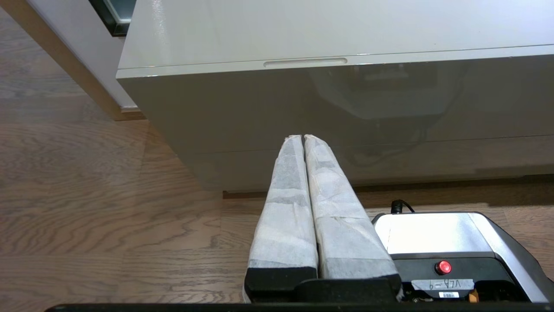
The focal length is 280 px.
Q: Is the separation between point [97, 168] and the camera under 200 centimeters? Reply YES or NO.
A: YES
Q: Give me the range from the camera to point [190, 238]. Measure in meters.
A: About 0.906 meters
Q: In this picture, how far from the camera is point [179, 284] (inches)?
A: About 33.3 inches
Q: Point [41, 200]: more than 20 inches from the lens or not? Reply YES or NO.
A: YES
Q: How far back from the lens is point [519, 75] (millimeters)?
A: About 443 millimeters
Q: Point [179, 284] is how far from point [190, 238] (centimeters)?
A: About 13.8 centimeters
